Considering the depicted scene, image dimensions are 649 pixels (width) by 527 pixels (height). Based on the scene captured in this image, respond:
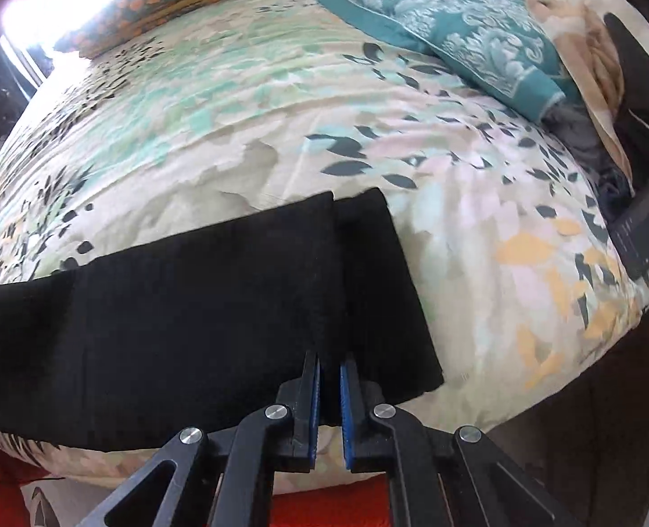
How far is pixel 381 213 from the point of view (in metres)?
0.16

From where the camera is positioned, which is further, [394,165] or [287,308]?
[394,165]

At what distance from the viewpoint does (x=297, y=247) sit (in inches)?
6.16

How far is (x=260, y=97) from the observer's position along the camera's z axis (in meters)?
0.26

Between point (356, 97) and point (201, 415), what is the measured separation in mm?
298

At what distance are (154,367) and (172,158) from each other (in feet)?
0.66

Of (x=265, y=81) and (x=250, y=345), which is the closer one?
(x=250, y=345)

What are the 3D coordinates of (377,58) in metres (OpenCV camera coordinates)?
(0.067, -0.271, 0.285)

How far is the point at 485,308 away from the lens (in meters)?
0.15

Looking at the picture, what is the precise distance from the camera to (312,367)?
99 millimetres

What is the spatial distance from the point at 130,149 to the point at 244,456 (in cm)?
36.2

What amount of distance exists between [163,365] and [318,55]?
388 mm

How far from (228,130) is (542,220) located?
295mm

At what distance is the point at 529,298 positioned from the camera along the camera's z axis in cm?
15.0

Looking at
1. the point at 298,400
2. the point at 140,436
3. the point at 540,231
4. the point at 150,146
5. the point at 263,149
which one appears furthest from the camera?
the point at 150,146

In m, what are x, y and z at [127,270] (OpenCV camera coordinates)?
(-0.141, 0.002, 0.162)

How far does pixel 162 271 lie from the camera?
15.9cm

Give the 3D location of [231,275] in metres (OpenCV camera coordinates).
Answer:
(-0.055, 0.007, 0.156)

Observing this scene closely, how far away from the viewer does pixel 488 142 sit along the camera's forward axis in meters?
0.21

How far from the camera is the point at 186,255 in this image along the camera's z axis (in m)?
0.16

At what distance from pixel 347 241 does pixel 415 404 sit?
104 mm

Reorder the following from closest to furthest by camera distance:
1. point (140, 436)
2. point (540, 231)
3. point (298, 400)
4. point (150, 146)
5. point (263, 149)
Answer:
point (298, 400) → point (140, 436) → point (540, 231) → point (263, 149) → point (150, 146)

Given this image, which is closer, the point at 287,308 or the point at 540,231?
the point at 287,308
